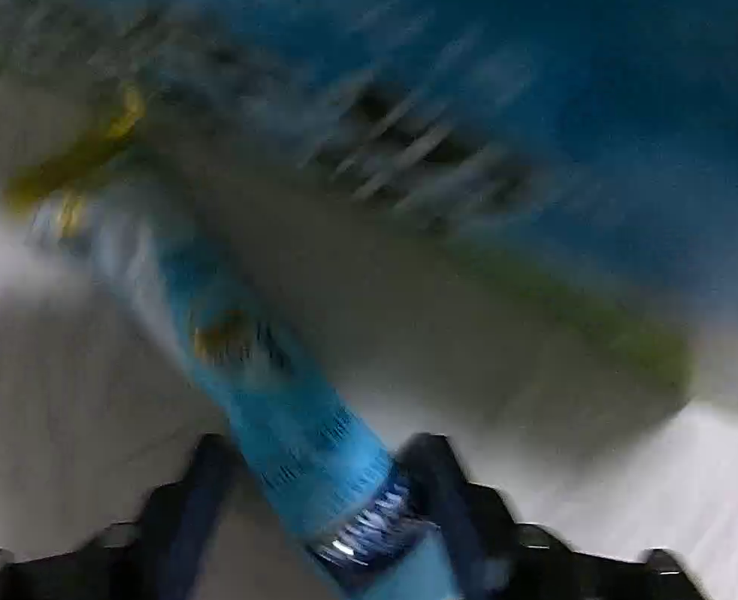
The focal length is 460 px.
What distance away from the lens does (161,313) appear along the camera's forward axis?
10.2 centimetres

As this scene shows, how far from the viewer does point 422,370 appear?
0.396ft

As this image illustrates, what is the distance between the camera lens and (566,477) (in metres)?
0.125

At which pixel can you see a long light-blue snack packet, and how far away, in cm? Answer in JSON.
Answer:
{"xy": [251, 359], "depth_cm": 10.1}

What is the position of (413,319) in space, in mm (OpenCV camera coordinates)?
(12, 5, 121)

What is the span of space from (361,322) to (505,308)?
0.041m

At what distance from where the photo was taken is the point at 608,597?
0.064 metres

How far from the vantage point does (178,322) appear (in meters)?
0.101

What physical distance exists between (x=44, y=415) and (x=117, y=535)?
0.056m

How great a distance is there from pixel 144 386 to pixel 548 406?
112mm

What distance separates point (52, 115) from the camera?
113 millimetres

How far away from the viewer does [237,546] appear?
0.107 meters

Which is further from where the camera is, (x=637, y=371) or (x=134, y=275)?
(x=637, y=371)

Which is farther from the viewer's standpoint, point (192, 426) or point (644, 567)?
point (192, 426)

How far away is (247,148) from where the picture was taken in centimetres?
11.9

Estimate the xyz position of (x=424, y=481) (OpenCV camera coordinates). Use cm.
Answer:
(1.4, 4.2, 10.1)

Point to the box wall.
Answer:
(552, 4)

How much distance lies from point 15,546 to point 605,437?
19.0 centimetres

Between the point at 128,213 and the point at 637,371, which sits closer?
the point at 128,213
